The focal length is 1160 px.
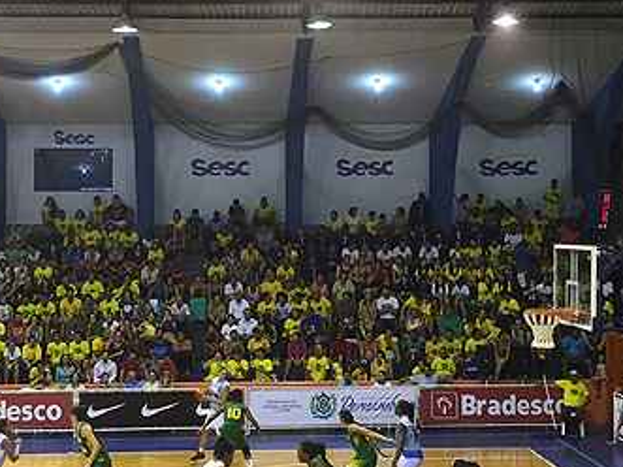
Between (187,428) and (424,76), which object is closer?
(187,428)

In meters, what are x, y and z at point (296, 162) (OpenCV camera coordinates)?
(-0.43, -1.98, 32.53)

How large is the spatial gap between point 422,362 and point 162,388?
606 centimetres

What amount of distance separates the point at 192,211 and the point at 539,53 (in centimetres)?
1070

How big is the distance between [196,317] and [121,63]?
686 cm

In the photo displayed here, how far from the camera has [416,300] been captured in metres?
29.4

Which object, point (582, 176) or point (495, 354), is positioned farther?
point (582, 176)

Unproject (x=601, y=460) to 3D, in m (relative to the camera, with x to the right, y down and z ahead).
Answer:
(5.33, 4.19, 21.50)

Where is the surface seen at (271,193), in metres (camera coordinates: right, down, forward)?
(-1.18, -1.19, 34.20)

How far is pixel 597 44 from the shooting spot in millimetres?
29458

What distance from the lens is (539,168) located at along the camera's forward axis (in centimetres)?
3443

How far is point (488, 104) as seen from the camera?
107 feet

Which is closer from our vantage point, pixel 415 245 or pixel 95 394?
pixel 95 394

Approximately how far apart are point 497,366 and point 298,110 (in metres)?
9.43

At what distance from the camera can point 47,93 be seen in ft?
104

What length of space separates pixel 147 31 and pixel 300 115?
18.0 feet

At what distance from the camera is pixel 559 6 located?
2753 cm

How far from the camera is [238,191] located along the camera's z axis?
3413cm

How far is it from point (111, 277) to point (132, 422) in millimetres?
6202

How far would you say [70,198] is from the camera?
3386cm

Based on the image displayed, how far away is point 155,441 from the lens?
24253 mm
